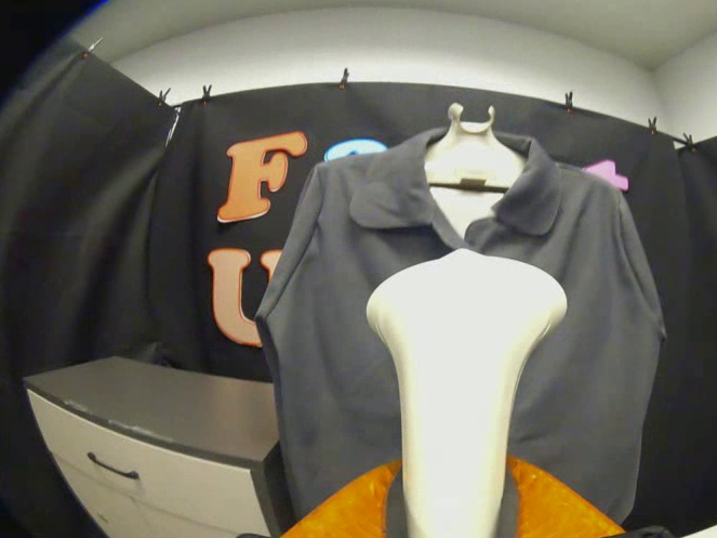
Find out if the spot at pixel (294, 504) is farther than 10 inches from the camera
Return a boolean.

true

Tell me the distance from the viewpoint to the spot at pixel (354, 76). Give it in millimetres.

It's 1218 millimetres away.

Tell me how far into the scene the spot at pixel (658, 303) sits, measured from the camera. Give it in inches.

The camera is 11.2 inches from the spot at pixel (658, 303).

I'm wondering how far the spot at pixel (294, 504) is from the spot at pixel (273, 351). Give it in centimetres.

Around 22.1 centimetres.

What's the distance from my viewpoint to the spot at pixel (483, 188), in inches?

15.9 inches, roughly.

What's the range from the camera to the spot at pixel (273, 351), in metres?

The spot at pixel (273, 351) sits about 0.353 metres away.

